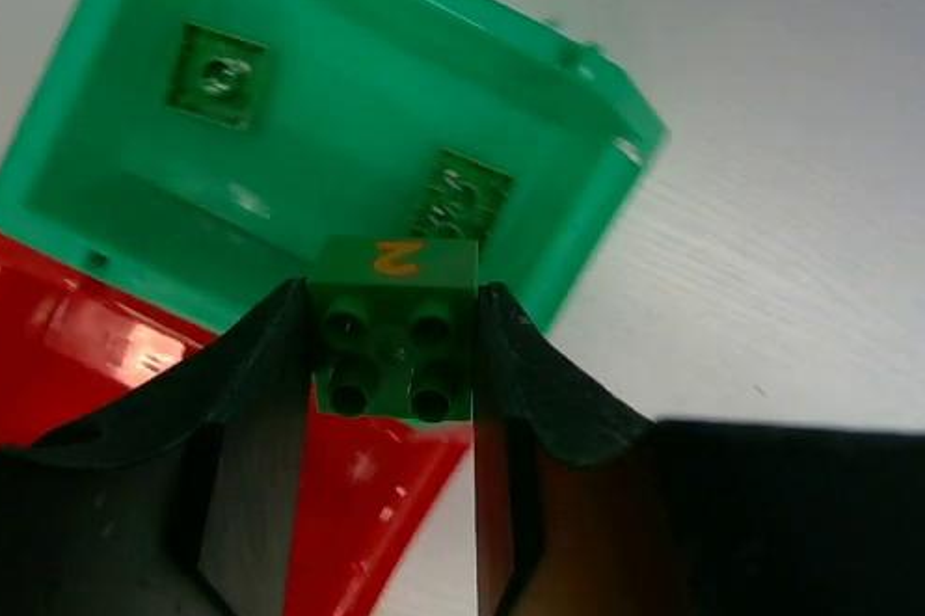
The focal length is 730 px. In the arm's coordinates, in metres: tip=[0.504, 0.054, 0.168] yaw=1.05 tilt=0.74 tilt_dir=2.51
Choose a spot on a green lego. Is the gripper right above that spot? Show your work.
Green lego: at (395, 298)
Spot straight below the gripper: (384, 298)
Offset right in the picture ≈ 0.001 m
Offset up in the picture ≈ 0.005 m
Picture right, in the arm's axes = (cos(yaw), sin(yaw)) = (cos(1.05), sin(1.05)) = (0.498, 0.867)
Picture up, in the arm's axes = (-sin(yaw), cos(yaw)) = (-0.867, 0.498)
Move = offset right × picture right + offset up × picture up = 0.001 × (0.498, 0.867) + 0.005 × (-0.867, 0.498) = (-0.004, 0.003) m
Goal = tip + move = (0.504, 0.054) + (-0.004, 0.003) = (0.500, 0.057) m
Distance to move = √((-0.004)² + 0.003²) = 0.005 m
Lined up (within 0.02 m)? 0.005 < 0.02, so yes
